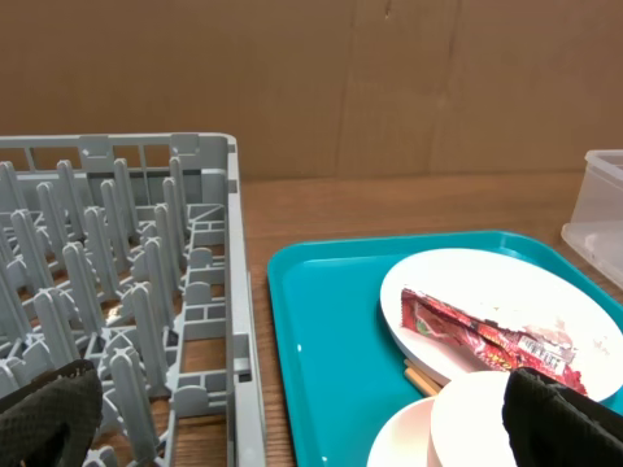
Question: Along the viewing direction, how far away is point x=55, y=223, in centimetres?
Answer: 40cm

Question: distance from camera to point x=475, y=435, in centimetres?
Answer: 18cm

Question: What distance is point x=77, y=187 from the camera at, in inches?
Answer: 18in

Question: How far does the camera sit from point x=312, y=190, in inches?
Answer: 23in

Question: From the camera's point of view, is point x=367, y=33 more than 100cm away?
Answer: Nope

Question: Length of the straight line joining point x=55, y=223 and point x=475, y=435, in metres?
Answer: 0.40m

